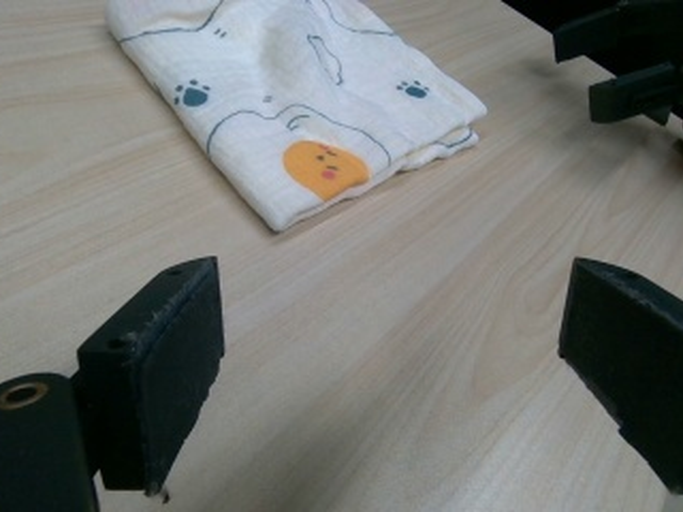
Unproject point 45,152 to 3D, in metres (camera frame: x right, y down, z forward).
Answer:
(-0.107, -0.037, 0.169)

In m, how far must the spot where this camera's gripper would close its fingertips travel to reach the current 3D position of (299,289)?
0.059

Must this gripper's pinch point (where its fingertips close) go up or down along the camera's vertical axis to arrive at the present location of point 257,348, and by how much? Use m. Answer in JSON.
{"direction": "down", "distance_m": 0.022}

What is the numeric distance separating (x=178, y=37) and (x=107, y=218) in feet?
0.326

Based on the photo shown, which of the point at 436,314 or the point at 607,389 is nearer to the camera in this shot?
the point at 607,389

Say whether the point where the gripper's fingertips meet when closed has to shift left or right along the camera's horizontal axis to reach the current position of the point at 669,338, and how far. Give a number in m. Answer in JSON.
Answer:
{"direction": "right", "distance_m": 0.038}

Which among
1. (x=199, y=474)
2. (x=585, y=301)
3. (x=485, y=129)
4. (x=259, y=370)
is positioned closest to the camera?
(x=585, y=301)

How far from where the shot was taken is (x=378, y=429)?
142 mm

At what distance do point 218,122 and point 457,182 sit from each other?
0.117 meters

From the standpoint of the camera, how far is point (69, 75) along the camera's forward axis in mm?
197

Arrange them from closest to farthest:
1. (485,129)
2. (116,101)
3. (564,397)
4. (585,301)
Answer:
(585,301), (564,397), (116,101), (485,129)

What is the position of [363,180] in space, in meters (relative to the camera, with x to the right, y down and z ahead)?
(0.010, -0.032, 0.198)

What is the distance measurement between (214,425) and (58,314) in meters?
0.056

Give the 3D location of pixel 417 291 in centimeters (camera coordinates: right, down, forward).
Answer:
(3.0, 1.4, 18.0)

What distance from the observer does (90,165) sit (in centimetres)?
17.1

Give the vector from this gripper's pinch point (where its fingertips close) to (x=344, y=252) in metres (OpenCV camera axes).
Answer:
(-0.011, -0.009, 0.069)

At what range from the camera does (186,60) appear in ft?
0.670

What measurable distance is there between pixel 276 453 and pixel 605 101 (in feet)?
0.806

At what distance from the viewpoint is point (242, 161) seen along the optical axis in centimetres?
18.2

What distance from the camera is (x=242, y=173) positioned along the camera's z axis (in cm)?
17.9

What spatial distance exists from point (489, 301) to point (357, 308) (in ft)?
0.191

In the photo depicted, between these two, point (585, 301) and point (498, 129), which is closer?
point (585, 301)

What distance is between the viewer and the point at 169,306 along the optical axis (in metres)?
0.077

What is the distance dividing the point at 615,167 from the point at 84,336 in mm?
305

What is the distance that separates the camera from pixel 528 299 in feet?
0.641

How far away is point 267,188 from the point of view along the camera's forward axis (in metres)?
0.177
